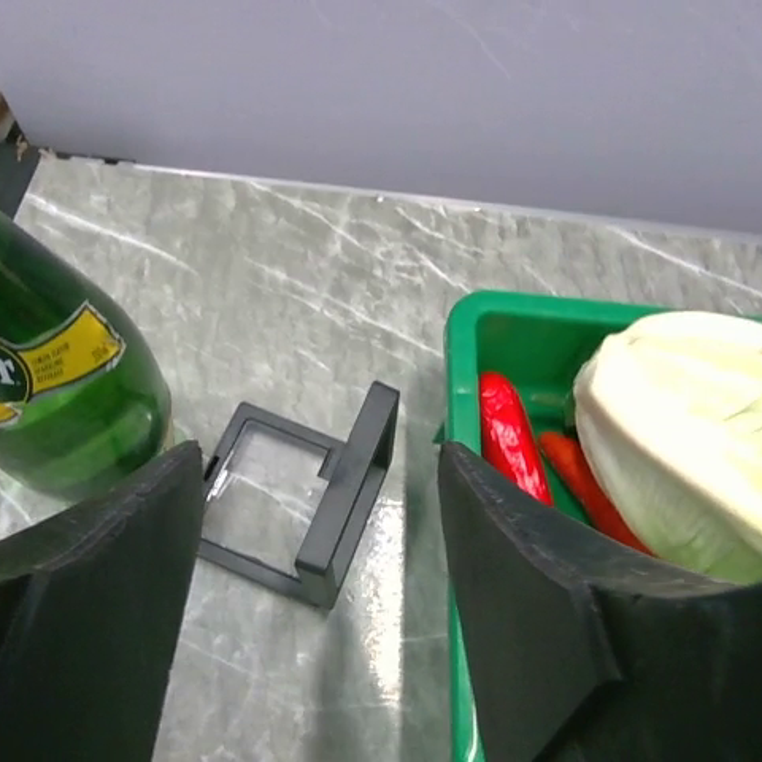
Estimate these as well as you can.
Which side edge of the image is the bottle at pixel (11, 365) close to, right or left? left
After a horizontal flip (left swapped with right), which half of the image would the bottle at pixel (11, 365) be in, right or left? right
